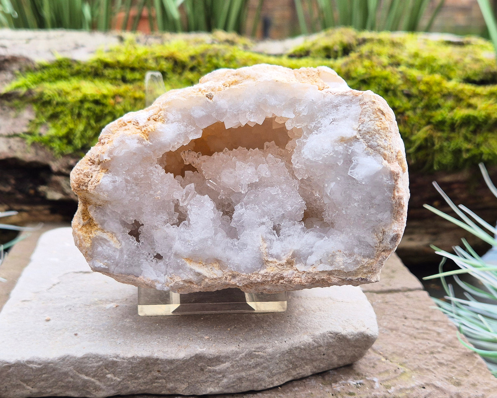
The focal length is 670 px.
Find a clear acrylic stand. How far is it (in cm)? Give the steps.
Pixel: (199, 299)
Opposite edges: (146, 74), (213, 311)
Span in the image = √((213 - 146)² + (311 - 74)²) = 246 px
True span ≈ 8.9 cm
Depth = focal length · true span / span in the image = 670 · 8.9 / 246 = 24.2 cm
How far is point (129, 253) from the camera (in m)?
0.215
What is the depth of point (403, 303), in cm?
29.5
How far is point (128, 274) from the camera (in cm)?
21.5
